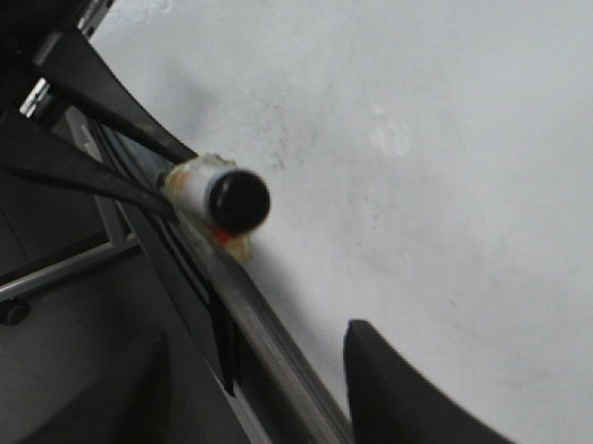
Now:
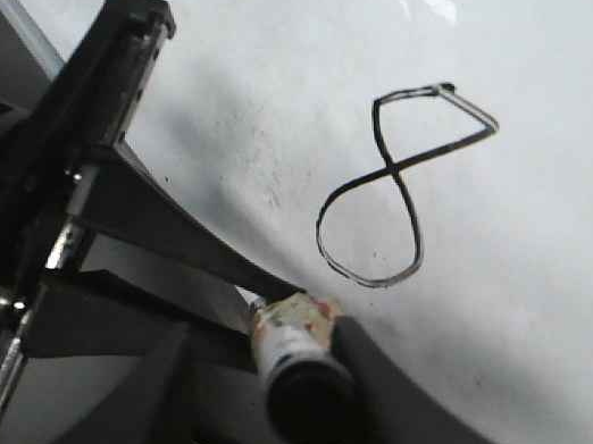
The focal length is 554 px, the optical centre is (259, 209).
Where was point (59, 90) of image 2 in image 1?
moved
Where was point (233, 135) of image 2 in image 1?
[249, 111]
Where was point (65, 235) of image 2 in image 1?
moved
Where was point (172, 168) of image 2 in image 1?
hidden
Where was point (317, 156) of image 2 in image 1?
[324, 120]
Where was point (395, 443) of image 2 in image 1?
on the gripper
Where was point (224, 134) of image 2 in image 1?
[241, 111]
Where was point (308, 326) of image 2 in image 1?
moved
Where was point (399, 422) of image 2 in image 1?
on the gripper
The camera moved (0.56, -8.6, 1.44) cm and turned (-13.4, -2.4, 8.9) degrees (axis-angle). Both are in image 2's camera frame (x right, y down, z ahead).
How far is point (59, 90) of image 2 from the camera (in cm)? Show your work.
Match in image 1: it moved, so can't triangulate
Estimated depth ≈ 15.7 cm
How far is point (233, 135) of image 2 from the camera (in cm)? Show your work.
Match in image 1: (249, 111)
Lens distortion: small
With the camera's turn undone = (249, 111) rotated by (13.4, 2.4, -8.9) degrees = (246, -29)
Parallax in y = -29 − 135 = -164 px
Pixels from centre = -29 − 209 = -238 px
Depth = (focal length × move down − pixels from centre × move ahead) ÷ parallax = (554 × (-8.6) − (-238) × 1.44) ÷ (-164) = (-4764.4 − (-342.72)) ÷ (-164) = -4421.68 ÷ (-164) = 27.0 cm
